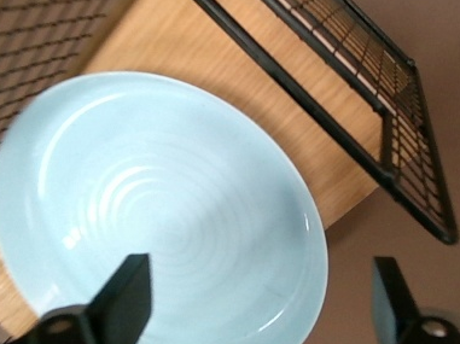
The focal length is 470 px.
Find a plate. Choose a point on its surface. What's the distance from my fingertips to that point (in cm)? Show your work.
Where the fingertips would meet: pixel (265, 276), depth ~ 16.4 cm
Plate: pixel (120, 164), depth ~ 23.4 cm
Forward = object depth - fingertip depth = 23.4 - 16.4 = 7.0 cm
Right of the fingertips ~ -7.8 cm
Down from the fingertips ~ -3.1 cm
Distance = sqrt(forward**2 + right**2 + down**2) = sqrt(7.0**2 + (-7.8)**2 + (-3.1)**2) = 10.9 cm
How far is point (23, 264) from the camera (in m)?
0.243
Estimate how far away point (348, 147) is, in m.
0.128
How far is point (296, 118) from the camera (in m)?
0.225
